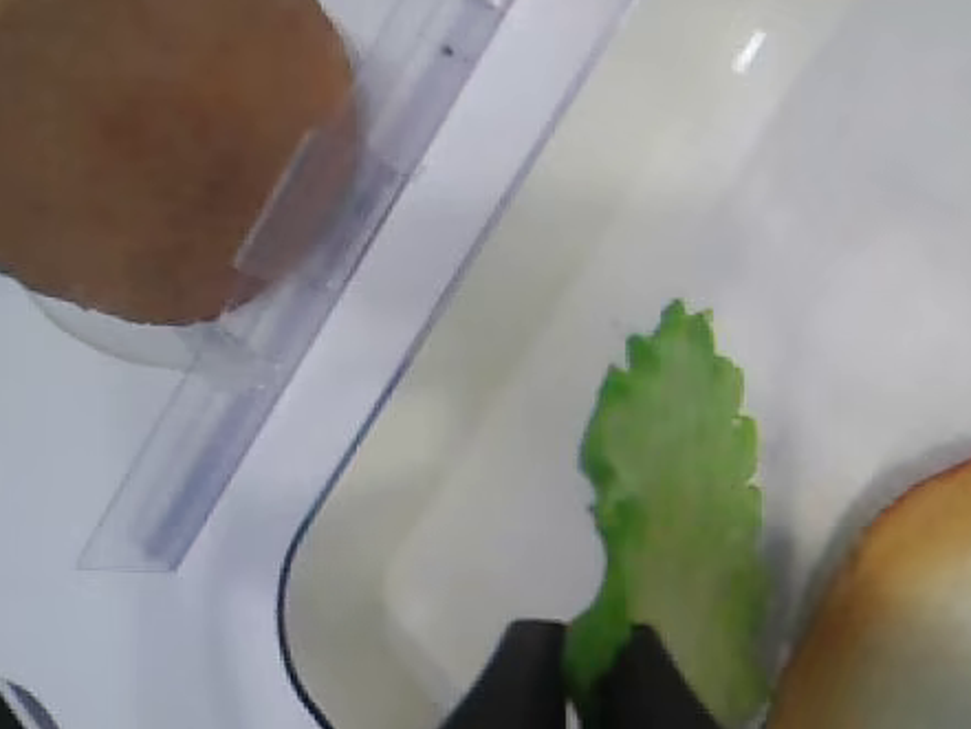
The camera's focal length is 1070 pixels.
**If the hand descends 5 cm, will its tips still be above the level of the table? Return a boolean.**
true

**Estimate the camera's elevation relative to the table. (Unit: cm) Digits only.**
20.6

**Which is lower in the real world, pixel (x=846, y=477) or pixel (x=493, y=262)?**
pixel (x=846, y=477)

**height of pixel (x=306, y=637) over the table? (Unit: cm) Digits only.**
2.0

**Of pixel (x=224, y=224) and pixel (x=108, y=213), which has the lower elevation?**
pixel (x=224, y=224)

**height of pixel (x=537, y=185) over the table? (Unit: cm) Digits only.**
2.1

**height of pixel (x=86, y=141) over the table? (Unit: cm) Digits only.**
6.7

